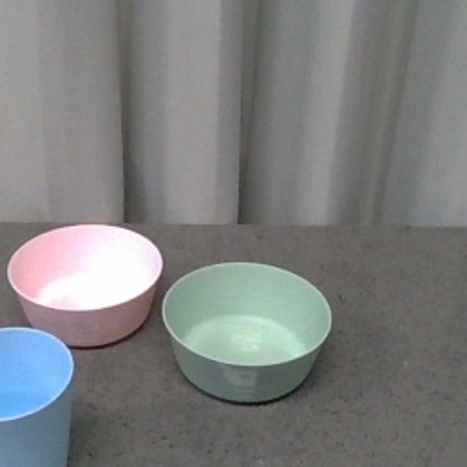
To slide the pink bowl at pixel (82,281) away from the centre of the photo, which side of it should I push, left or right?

right

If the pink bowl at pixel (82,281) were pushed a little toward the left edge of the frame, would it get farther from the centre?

yes

